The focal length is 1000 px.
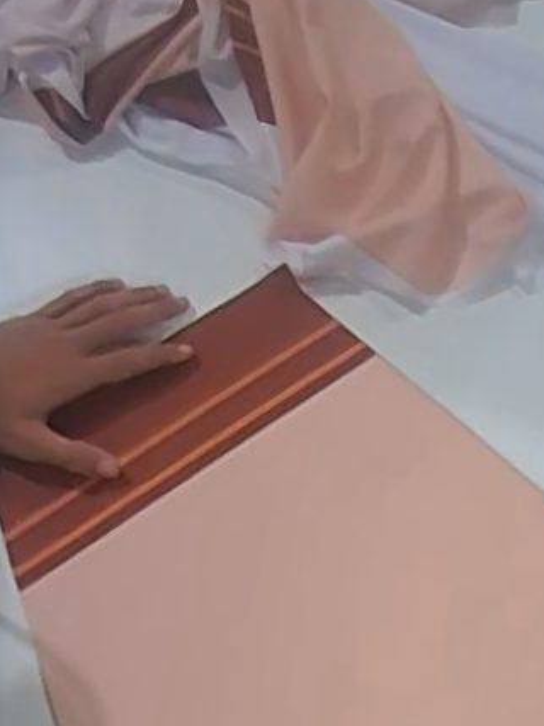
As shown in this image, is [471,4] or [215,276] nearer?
[215,276]

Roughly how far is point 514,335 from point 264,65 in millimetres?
281

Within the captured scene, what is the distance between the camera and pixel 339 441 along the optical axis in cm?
68.8

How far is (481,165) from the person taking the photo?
0.75 meters

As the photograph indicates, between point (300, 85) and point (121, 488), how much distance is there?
13.01 inches

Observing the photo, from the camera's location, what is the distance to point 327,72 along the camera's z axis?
2.474ft

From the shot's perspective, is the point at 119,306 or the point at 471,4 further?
the point at 471,4

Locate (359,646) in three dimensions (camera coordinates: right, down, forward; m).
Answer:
(0.055, 0.178, 0.648)

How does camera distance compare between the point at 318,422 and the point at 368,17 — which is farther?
the point at 368,17

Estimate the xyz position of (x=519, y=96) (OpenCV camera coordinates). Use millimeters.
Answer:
(201, -217, 798)

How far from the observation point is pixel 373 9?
2.561 ft

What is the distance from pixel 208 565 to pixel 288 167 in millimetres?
300

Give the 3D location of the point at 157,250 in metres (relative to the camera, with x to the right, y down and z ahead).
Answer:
(-0.088, -0.087, 0.761)

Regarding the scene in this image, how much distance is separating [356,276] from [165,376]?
15.7cm

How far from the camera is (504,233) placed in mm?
734

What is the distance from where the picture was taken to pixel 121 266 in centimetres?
76.8

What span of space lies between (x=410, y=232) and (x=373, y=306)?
6.1 centimetres

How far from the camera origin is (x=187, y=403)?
2.293ft

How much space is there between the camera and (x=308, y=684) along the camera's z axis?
0.64 meters

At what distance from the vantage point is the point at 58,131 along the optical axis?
789mm

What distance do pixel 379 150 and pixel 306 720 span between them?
15.64 inches
